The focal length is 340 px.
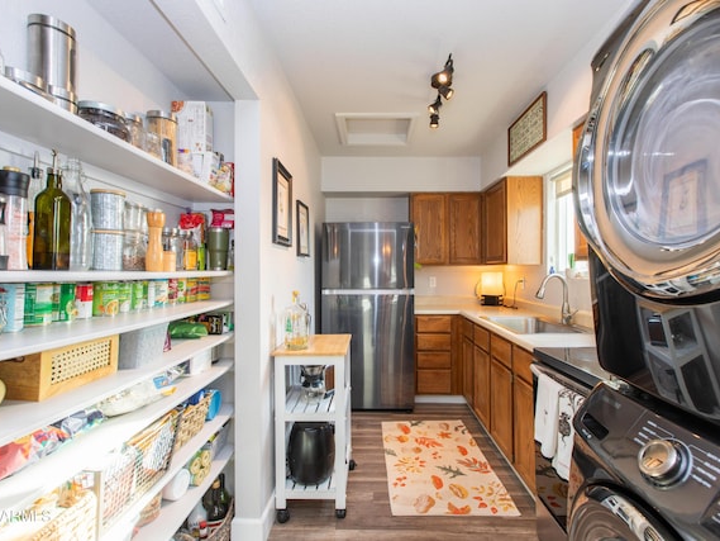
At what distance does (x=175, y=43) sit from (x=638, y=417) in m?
1.83

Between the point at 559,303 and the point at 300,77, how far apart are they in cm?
240

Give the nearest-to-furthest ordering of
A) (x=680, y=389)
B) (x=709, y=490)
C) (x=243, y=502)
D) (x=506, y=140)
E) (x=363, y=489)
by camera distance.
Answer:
(x=709, y=490), (x=680, y=389), (x=243, y=502), (x=363, y=489), (x=506, y=140)

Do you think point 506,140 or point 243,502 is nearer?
point 243,502

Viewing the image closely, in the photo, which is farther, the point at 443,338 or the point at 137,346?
the point at 443,338

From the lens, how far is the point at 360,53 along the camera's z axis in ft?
6.10

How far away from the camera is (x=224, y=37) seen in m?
1.23

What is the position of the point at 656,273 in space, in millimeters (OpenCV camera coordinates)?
(401, 3, 455)

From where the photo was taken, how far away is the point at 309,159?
294cm

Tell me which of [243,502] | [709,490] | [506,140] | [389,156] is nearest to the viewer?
[709,490]

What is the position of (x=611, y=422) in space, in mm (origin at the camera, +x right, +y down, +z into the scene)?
(434, 261, 580)

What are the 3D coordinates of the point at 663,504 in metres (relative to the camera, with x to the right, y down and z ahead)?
(0.39, 0.30, 0.44)

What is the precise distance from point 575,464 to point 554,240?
249 centimetres

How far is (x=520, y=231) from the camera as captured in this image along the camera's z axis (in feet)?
9.43

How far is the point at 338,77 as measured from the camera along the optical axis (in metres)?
2.10

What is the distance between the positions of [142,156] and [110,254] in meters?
0.32

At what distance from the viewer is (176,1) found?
1.04m

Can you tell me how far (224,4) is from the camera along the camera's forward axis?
1237mm

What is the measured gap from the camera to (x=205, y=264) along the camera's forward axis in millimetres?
1635

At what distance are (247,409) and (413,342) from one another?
1799 mm

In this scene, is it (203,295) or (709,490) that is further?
(203,295)

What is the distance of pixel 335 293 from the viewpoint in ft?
10.2

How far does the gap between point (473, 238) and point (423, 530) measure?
2.57m
